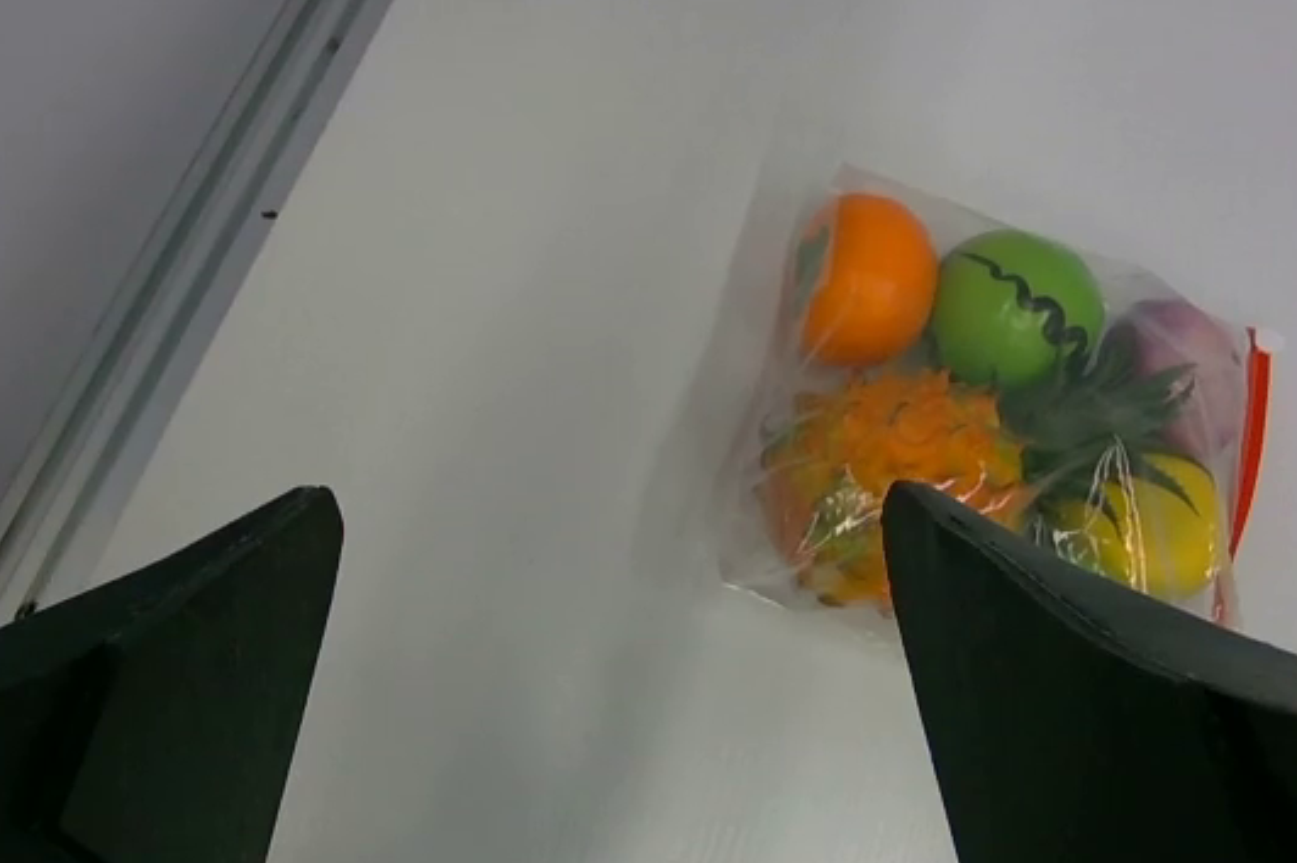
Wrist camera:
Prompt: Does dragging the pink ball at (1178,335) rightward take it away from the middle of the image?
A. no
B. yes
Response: B

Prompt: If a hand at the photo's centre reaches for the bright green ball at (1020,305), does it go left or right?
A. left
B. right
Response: B

